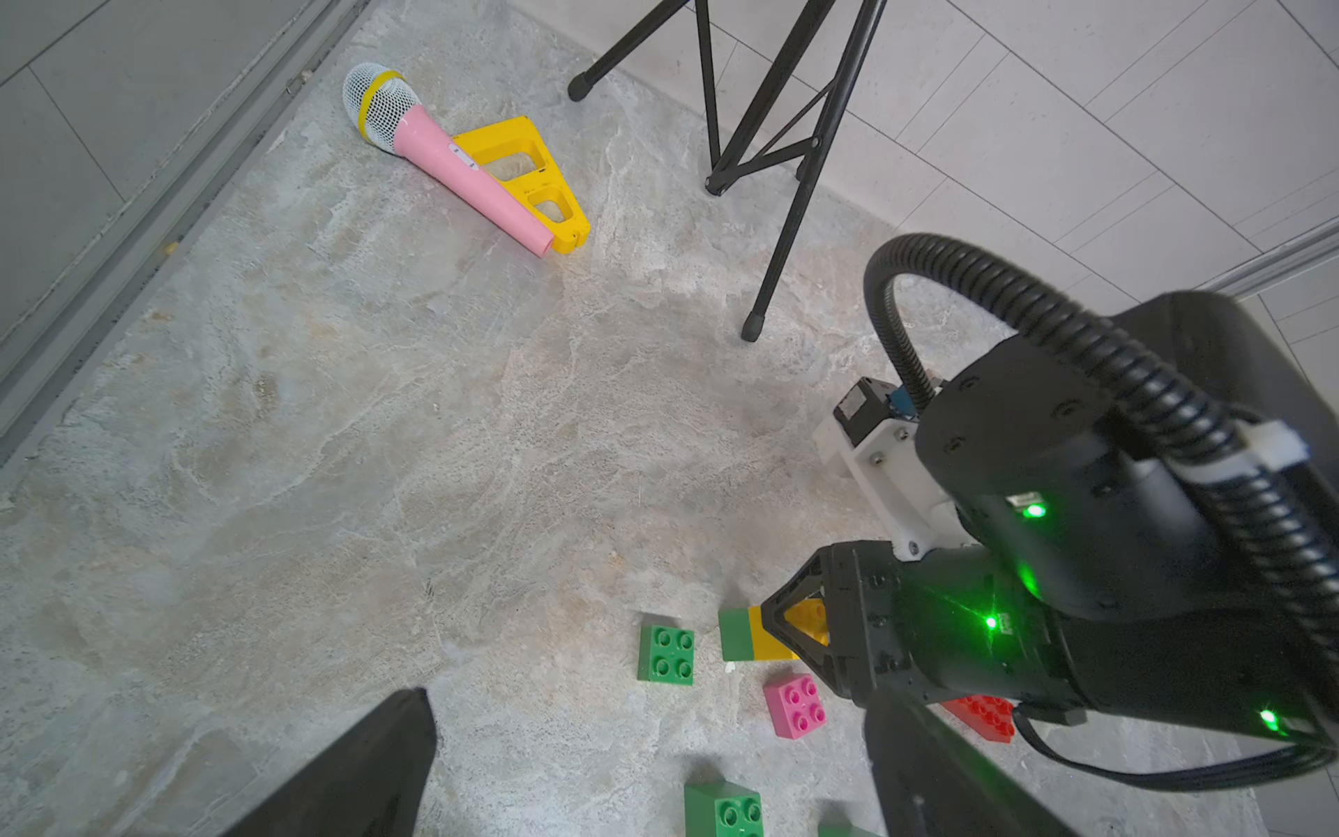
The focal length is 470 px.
Fingers open to 2 cm. Is the pink brick at pixel (x=792, y=699) too wide for them?
A: Yes
B: No
A
Does the width of the green brick at pixel (x=667, y=643) exceed 2 cm?
A: No
B: Yes
B
Considering the location of the green brick at pixel (x=667, y=643), what displacement along the camera's left/right, up/down and forward/back would the pink brick at pixel (x=792, y=699) need to reach it?
A: right by 8.9 cm, up by 4.7 cm, back by 2.5 cm
B: left by 8.9 cm, down by 4.7 cm, back by 2.5 cm
C: left by 8.9 cm, up by 4.7 cm, back by 2.5 cm
D: right by 8.9 cm, down by 4.7 cm, back by 2.5 cm
C
